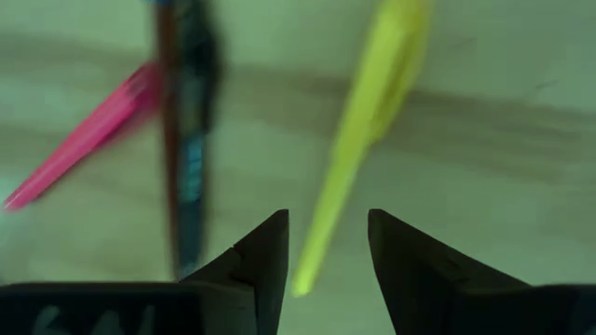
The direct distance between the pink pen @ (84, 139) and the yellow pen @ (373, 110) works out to 5 inches.
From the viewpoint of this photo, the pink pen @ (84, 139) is 6 inches away.
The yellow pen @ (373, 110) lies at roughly 4 inches from the camera.
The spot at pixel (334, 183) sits 5 inches from the camera.
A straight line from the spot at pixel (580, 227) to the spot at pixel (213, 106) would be 6 inches long.
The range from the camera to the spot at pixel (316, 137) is 5 inches.
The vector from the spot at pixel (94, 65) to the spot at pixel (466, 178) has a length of 6 inches.
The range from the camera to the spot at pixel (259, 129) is 5 inches.
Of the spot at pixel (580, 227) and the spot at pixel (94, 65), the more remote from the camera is the spot at pixel (94, 65).
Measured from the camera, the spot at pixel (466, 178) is 4 inches away.
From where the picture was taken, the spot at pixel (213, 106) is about 5 inches away.
